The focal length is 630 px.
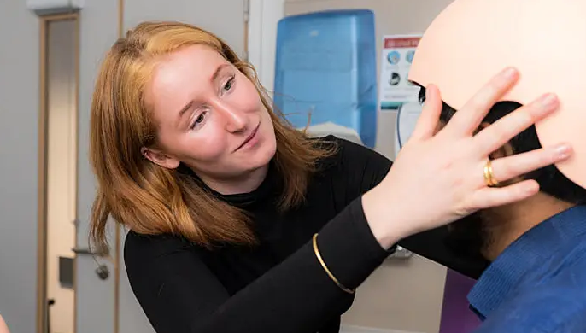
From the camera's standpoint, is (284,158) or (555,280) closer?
(555,280)

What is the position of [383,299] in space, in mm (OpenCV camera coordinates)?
(280, 410, 1966)

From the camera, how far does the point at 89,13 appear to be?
2492 mm

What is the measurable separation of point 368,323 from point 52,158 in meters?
1.50

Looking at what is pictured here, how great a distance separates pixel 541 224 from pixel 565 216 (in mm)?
28

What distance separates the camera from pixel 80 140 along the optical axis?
252 cm

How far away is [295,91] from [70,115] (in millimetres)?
1084

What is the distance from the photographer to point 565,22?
0.66 metres

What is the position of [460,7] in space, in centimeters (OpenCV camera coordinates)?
(20, -19, 74)

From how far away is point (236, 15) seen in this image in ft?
7.33

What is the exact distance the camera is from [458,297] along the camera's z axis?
4.14 feet

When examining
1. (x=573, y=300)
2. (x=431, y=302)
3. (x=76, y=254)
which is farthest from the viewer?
(x=76, y=254)

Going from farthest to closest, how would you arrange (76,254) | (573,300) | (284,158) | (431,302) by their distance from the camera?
(76,254)
(431,302)
(284,158)
(573,300)

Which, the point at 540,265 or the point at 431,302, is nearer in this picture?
the point at 540,265

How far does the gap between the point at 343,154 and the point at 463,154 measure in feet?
2.09

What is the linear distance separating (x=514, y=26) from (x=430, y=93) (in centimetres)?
11

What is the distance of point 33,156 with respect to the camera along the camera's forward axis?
264 centimetres

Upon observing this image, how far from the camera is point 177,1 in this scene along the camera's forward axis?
2.32 m

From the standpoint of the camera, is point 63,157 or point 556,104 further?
point 63,157

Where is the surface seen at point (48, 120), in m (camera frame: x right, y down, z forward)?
(-1.04, -0.19, 2.64)

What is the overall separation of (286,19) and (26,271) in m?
1.59

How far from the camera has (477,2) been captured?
725 millimetres

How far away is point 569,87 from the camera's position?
66cm
